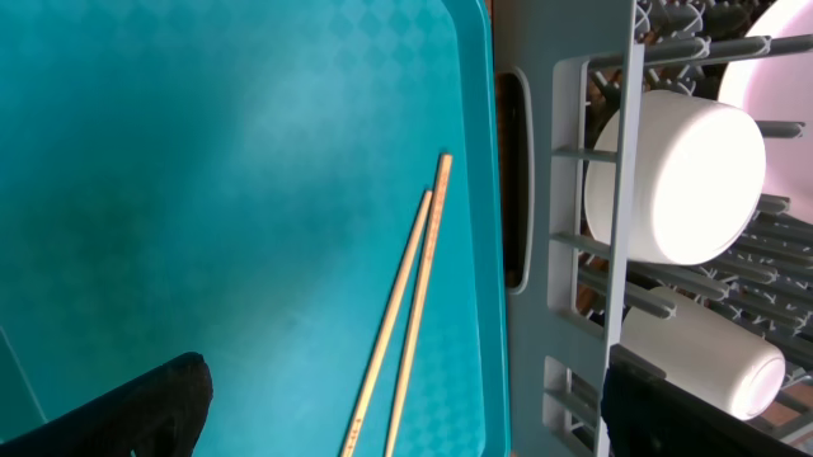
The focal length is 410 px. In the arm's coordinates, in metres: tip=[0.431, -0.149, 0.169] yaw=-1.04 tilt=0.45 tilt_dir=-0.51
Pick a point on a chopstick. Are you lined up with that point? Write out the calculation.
Chopstick: pixel (390, 315)
Going straight down, the gripper lands at: (298, 222)
Error right in the image ≈ 0.058 m
Error up in the image ≈ -0.070 m
Image right, in the arm's axes = (cos(yaw), sin(yaw)) = (cos(-1.04), sin(-1.04)) = (0.506, -0.862)
Image up, in the arm's axes = (-sin(yaw), cos(yaw)) = (0.862, 0.506)
Move = error right × image right + error up × image up = 0.058 × (0.506, -0.862) + (-0.070) × (0.862, 0.506) = (-0.031, -0.085) m
Target = tip + move = (0.431, -0.149) + (-0.031, -0.085) = (0.400, -0.234) m
Distance to move = √((-0.031)² + (-0.085)²) = 0.090 m
Lined up (within 0.02 m)? 0.090 ≥ 0.02, so no
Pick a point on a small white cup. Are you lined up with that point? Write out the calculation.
Small white cup: pixel (701, 145)
Going straight down, the gripper lands at: (298, 222)
Error right in the image ≈ 0.209 m
Error up in the image ≈ 0.049 m
Image right, in the arm's axes = (cos(yaw), sin(yaw)) = (cos(-1.04), sin(-1.04)) = (0.506, -0.862)
Image up, in the arm's axes = (-sin(yaw), cos(yaw)) = (0.862, 0.506)
Move = error right × image right + error up × image up = 0.209 × (0.506, -0.862) + 0.049 × (0.862, 0.506) = (0.148, -0.155) m
Target = tip + move = (0.431, -0.149) + (0.148, -0.155) = (0.579, -0.304) m
Distance to move = √(0.148² + (-0.155)²) = 0.214 m
Lined up (within 0.02 m)? 0.214 ≥ 0.02, so no
